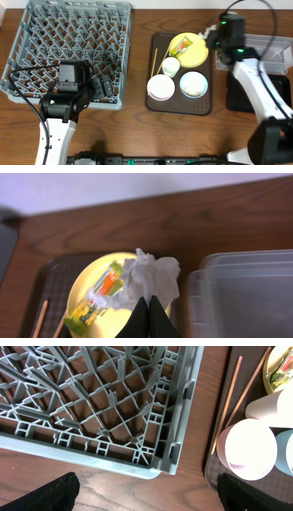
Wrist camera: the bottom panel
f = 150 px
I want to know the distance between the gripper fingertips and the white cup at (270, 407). Roughly 0.300 m.
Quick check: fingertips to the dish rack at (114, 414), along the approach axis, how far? 0.200 m along the approach axis.
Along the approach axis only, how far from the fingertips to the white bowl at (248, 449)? 0.203 m along the approach axis.
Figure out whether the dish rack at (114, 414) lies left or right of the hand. Confirmed: left.
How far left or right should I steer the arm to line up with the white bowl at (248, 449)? 0.223 m right, more or less.
